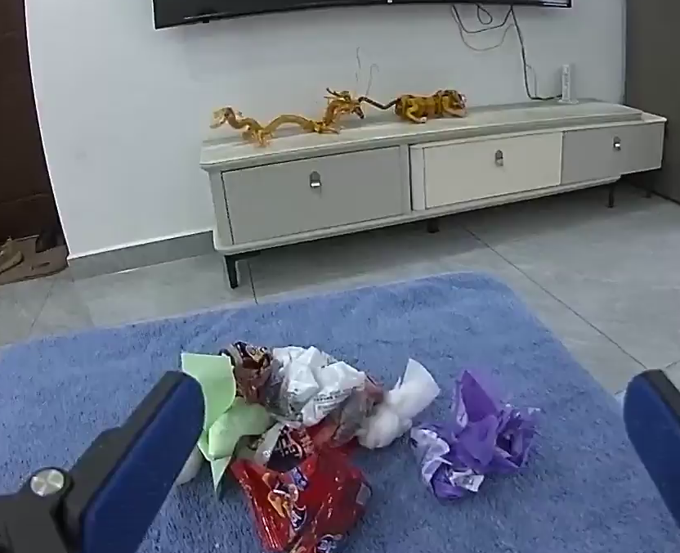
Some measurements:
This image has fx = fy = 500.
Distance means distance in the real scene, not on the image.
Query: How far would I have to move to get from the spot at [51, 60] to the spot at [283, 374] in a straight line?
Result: Around 1.62m, point to point.
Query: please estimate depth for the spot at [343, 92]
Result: Approximately 1.60m.
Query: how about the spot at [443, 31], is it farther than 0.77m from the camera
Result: yes
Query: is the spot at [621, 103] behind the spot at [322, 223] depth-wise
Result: yes
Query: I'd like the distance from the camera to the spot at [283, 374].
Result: 0.33m, roughly.
